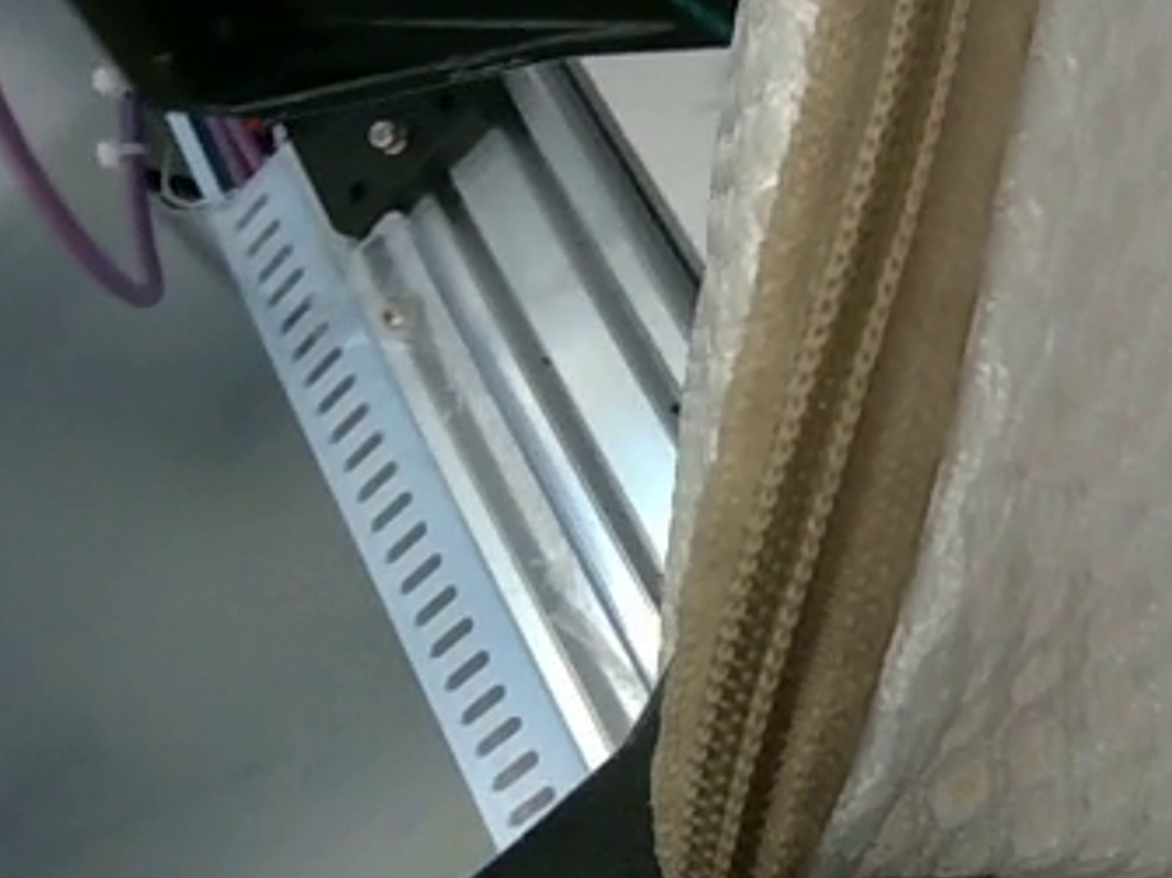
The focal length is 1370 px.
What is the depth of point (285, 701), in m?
0.429
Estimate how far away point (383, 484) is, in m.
0.413
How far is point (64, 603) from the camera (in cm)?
48.6
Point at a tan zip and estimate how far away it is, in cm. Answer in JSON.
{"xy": [858, 316], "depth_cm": 7.7}
